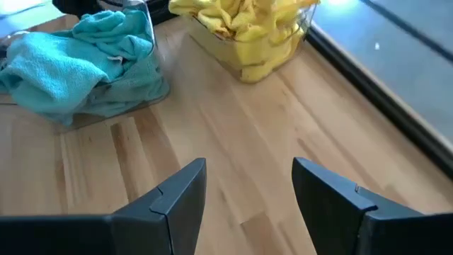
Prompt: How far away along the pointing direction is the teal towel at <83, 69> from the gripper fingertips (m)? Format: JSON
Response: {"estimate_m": 0.229}

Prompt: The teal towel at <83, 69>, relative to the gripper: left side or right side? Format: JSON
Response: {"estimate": "left"}

